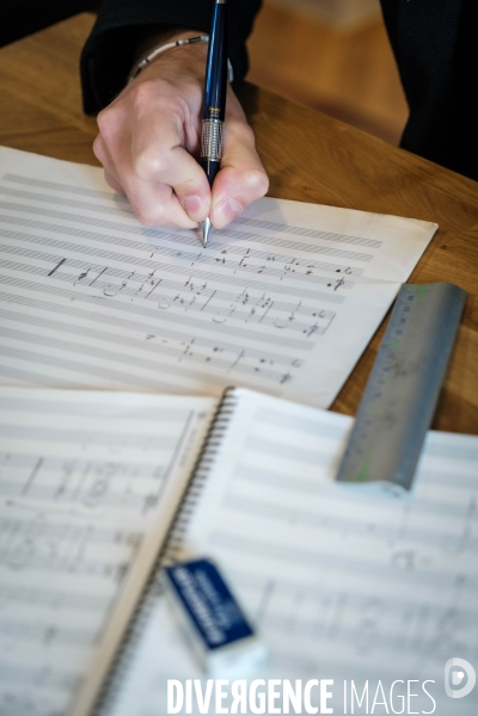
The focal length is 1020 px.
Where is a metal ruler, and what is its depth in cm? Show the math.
Location: (404, 386)
Opposite edges: (371, 481), (440, 283)
Size in pixels = sqrt((440 - 371)^2 + (481 - 283)^2) = 210 px
Real size: about 11.3 cm
Distance = focal length * real size / size in pixels = 1020 * 11.3 / 210 = 54.9 cm
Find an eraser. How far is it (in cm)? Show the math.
Location: (213, 619)
Opposite edges: (178, 563), (246, 672)
Size in pixels = sqrt((246 - 178)^2 + (672 - 563)^2) = 128 px
Real size: about 5.8 cm
Distance = focal length * real size / size in pixels = 1020 * 5.8 / 128 = 46.2 cm
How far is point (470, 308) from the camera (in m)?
0.605
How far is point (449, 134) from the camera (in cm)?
79.7
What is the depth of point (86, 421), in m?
0.551
